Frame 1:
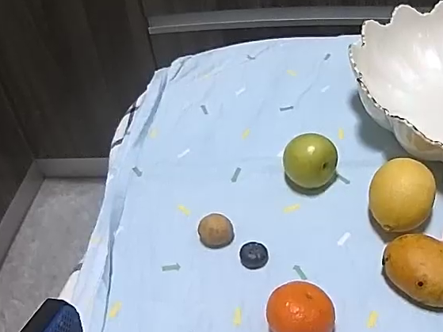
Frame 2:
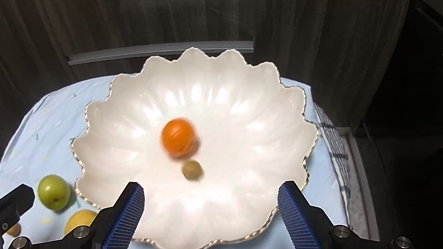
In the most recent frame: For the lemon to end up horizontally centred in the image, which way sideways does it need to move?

right

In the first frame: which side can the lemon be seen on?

right

